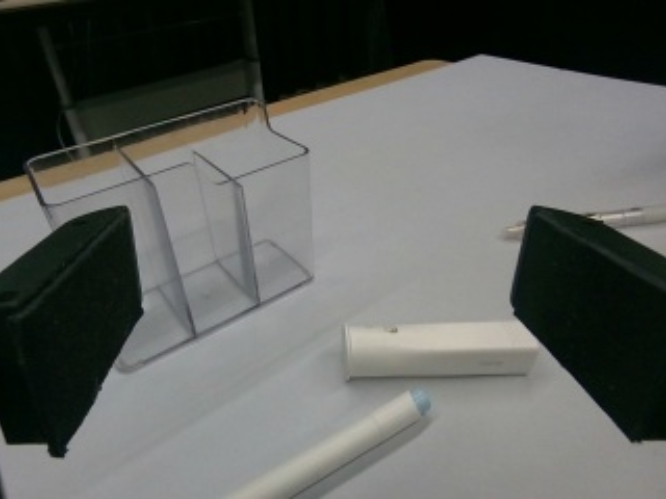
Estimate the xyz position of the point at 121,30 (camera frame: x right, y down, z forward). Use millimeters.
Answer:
(-841, -874, 1723)

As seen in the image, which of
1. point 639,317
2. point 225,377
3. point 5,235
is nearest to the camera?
point 639,317

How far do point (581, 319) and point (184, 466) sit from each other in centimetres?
16.8

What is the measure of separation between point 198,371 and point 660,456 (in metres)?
0.205

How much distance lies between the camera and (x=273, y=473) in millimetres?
176

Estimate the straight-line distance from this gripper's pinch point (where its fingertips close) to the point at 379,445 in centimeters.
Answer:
11.9

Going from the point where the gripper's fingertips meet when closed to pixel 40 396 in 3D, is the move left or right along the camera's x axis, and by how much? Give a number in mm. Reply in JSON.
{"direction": "left", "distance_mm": 43}

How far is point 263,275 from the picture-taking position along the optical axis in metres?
0.257

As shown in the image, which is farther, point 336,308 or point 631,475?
point 336,308

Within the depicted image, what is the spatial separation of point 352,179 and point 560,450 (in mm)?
261

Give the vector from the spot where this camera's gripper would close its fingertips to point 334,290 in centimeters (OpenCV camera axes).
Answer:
(0.0, 2.3, 16.7)

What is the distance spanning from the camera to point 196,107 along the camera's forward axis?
181.1 centimetres

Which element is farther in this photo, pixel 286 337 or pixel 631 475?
pixel 286 337

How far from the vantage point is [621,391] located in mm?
77

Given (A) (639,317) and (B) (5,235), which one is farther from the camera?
(B) (5,235)

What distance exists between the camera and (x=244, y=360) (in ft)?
0.766

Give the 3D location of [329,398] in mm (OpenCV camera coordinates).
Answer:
(-2, 71, 215)

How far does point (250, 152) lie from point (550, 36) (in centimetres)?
80.1

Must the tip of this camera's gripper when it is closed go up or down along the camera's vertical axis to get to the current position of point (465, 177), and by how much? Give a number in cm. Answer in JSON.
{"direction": "up", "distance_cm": 6.3}

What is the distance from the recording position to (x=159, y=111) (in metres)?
1.706

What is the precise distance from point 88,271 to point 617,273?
3.45 inches

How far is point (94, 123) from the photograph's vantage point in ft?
5.121

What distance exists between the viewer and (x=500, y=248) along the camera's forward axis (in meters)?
0.310

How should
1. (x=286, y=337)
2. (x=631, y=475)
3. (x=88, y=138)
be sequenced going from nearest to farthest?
1. (x=631, y=475)
2. (x=286, y=337)
3. (x=88, y=138)

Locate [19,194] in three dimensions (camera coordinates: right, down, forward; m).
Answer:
(-0.317, -0.056, 0.430)

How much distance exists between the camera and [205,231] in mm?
215
